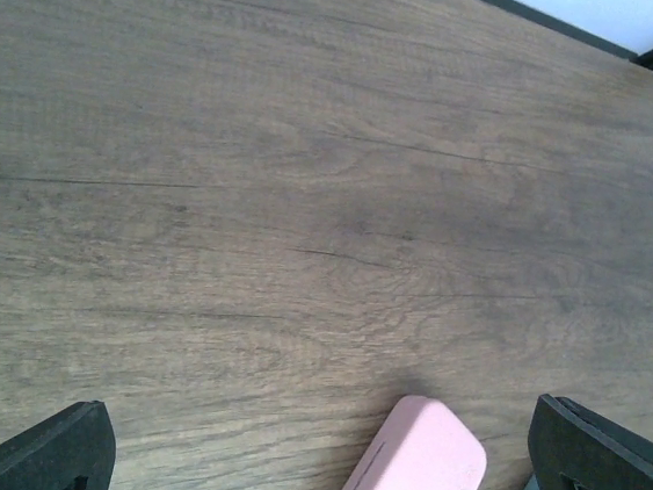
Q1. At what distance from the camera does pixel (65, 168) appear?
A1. 10 inches

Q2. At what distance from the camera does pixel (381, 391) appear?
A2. 12 inches

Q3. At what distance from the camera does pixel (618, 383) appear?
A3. 17 inches

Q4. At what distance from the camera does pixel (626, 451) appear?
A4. 3 inches

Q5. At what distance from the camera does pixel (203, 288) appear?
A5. 10 inches

